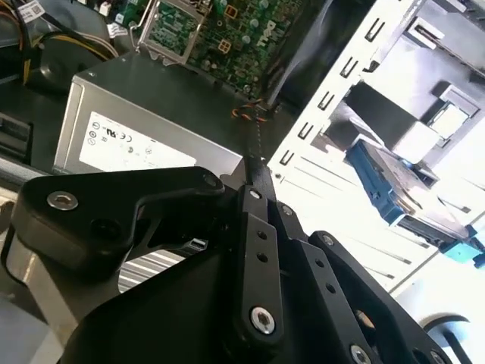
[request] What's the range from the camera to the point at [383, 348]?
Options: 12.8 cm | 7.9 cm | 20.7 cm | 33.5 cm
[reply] 7.9 cm
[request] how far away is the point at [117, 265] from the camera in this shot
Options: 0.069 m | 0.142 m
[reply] 0.069 m
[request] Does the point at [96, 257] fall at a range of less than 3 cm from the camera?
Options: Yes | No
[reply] No
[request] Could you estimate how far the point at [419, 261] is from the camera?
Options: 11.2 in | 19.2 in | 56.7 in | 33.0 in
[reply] 19.2 in
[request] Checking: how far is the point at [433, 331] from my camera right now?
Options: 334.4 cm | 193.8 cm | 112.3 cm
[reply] 193.8 cm
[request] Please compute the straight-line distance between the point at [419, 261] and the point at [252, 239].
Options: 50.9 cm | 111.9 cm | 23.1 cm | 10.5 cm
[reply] 50.9 cm
